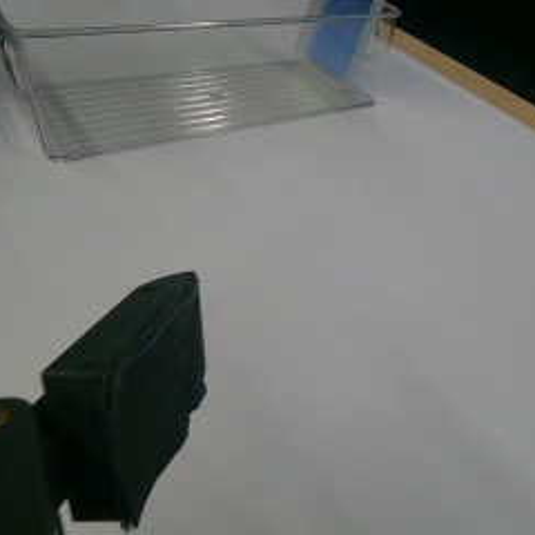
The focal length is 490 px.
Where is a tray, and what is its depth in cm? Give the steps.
Pixel: (161, 105)
Endpoints: (12, 80), (353, 80)
Span in pixels = 353 - 12 = 341 px
Actual span ≈ 24.4 cm
Distance from the camera = focal length * actual span / span in pixels = 490 * 24.4 / 341 = 35.1 cm
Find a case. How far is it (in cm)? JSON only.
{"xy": [339, 27], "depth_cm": 39.2}
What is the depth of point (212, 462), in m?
0.175
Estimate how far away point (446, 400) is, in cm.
21.1
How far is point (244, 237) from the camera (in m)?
0.264
